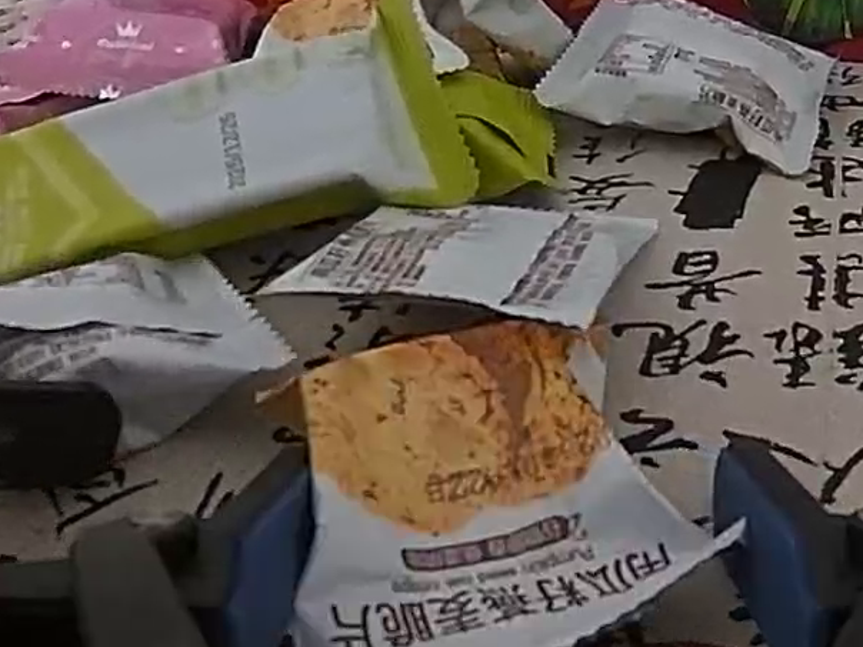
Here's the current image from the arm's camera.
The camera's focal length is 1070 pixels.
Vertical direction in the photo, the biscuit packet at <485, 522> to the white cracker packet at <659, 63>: up.
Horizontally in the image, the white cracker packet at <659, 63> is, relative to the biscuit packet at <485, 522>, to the right.
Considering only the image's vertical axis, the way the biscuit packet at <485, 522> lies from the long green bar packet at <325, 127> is down.
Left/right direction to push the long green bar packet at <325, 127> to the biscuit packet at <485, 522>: right.
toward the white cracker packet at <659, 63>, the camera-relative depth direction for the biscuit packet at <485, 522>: farther
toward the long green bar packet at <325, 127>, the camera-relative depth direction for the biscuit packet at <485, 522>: farther
